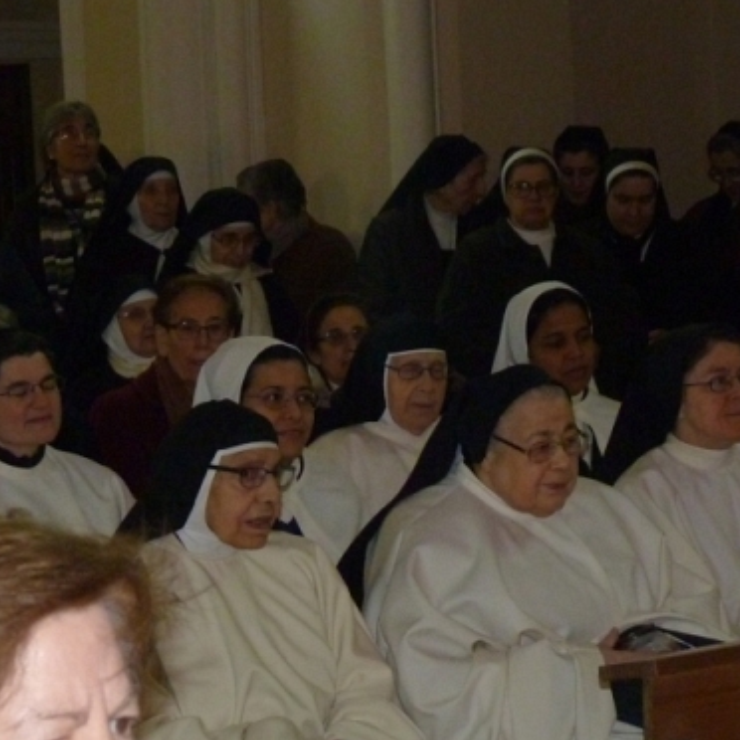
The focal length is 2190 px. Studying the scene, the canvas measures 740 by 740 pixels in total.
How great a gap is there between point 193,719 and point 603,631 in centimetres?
124

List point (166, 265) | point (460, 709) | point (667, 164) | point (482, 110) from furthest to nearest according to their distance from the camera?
1. point (667, 164)
2. point (482, 110)
3. point (166, 265)
4. point (460, 709)

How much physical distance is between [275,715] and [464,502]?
853 mm

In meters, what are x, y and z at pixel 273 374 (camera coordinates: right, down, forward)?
(-0.28, 0.01, 6.39)

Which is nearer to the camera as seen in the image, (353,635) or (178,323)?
(353,635)

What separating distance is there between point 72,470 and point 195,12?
4.46 metres

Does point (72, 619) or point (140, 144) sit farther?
point (140, 144)

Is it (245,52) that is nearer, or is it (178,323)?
(178,323)

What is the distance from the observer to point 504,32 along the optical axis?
10279 mm

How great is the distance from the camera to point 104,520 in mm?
6309

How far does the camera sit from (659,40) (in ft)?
39.7

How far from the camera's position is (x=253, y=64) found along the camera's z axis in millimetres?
10391

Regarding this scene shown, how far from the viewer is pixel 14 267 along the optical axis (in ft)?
27.4

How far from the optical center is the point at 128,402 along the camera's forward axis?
7183 mm

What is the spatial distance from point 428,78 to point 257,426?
16.5 feet

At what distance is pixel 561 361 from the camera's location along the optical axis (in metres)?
7.34

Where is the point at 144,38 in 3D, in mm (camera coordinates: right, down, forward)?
(-1053, -1545, 10335)

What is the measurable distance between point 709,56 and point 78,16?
11.9 ft

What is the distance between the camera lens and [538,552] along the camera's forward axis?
5638 mm

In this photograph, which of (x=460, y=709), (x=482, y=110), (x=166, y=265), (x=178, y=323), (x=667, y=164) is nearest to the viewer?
(x=460, y=709)

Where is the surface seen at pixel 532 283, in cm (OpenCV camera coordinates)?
(62, -33, 837)

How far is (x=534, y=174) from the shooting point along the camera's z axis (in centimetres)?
864

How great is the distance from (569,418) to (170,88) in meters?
5.12
